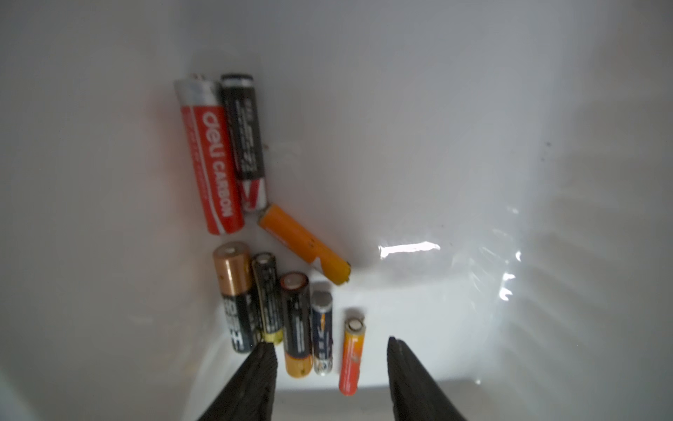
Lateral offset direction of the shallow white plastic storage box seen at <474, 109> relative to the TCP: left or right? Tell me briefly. Right, as far as I can tell.
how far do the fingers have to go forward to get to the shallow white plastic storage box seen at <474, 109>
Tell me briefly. That'd be 1.4 inches.
